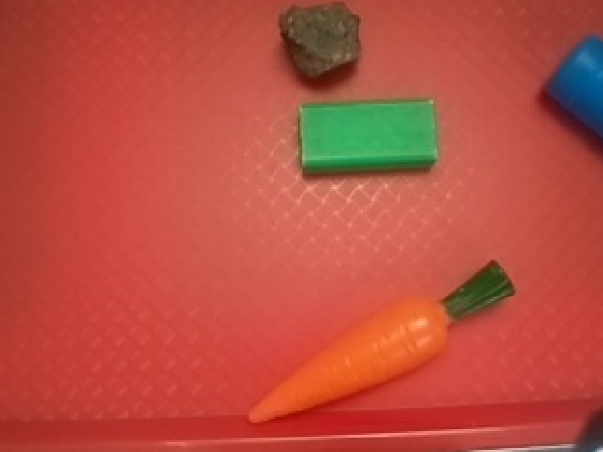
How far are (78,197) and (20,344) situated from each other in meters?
0.072

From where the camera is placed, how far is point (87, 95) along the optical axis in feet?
1.024

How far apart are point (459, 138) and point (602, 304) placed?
0.103m

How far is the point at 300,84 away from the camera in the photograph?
31.0 cm

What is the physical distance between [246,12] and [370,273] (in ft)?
0.459

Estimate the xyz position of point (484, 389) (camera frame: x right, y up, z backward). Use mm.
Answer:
(82, -73, -279)

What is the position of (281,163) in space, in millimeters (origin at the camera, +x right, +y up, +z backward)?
(-10, 30, -304)

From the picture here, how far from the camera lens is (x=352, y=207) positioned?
0.299 m

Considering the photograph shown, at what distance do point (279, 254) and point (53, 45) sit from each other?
0.491 ft

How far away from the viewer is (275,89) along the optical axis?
1.016ft

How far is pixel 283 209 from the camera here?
0.983 feet

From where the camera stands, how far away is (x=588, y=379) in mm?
277

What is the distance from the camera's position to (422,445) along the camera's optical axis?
26.1cm

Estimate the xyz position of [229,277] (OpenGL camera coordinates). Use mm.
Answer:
(-34, -23, -295)

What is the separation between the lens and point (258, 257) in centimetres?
29.6

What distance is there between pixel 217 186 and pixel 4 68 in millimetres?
119

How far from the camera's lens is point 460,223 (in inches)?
11.60

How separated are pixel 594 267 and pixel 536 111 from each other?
0.079 meters
